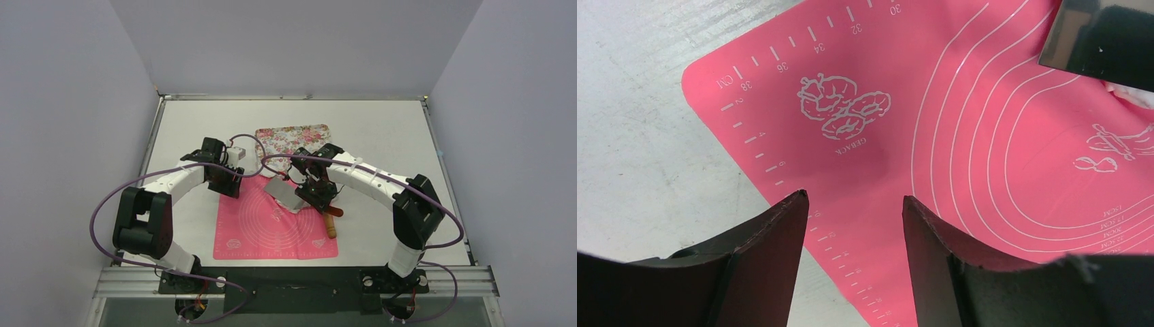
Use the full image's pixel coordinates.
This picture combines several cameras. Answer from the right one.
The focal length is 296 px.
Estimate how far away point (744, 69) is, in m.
0.133
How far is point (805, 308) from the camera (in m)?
0.215
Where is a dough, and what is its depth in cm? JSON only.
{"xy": [1129, 96], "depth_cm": 16.1}
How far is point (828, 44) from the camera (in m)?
0.133
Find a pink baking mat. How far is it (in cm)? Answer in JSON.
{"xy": [985, 136], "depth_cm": 16.9}
